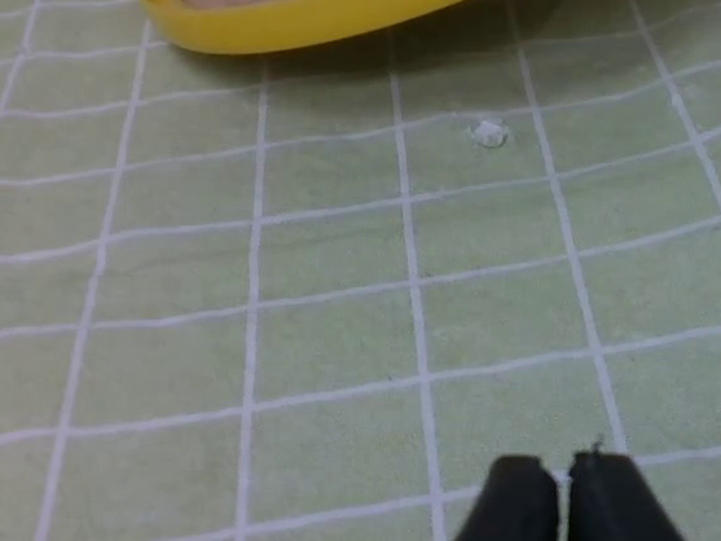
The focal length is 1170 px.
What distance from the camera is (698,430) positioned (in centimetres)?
28.7

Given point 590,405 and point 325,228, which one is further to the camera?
point 325,228

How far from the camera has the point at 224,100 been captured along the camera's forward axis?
0.435 meters

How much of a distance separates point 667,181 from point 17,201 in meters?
0.214

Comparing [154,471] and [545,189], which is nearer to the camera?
[154,471]

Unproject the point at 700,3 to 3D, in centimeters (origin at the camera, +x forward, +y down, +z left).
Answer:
(43.1, -10.2, -12.9)

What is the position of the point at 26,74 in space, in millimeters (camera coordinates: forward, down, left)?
(471, -75, 126)

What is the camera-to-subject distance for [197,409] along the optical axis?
1.066 feet

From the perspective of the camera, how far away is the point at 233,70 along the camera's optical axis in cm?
44.9

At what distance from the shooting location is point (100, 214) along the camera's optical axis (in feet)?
1.303

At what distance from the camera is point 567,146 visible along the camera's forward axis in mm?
380

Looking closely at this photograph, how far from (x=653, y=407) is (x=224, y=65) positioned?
0.761ft

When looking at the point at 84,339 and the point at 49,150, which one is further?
the point at 49,150

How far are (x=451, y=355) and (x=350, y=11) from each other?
116mm

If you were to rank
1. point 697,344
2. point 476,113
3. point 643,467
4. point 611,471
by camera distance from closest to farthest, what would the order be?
point 611,471, point 643,467, point 697,344, point 476,113

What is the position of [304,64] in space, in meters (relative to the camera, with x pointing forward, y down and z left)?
(0.444, -0.077, 0.020)

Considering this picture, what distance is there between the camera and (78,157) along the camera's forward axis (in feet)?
1.389

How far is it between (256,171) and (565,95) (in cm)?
10.9

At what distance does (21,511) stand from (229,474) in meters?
0.052

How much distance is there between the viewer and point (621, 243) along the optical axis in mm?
341

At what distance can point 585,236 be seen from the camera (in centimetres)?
34.6

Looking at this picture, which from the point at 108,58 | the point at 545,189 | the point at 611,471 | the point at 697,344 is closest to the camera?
the point at 611,471

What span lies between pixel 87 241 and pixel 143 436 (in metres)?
0.089
